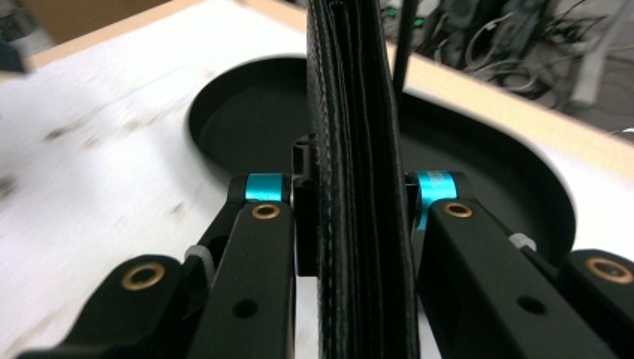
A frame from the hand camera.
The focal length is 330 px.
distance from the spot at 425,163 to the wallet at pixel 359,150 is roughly 0.192 metres
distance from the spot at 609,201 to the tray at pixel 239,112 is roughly 0.303 metres
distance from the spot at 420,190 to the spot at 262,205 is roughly 0.044 metres
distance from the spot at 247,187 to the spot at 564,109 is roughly 1.533 metres
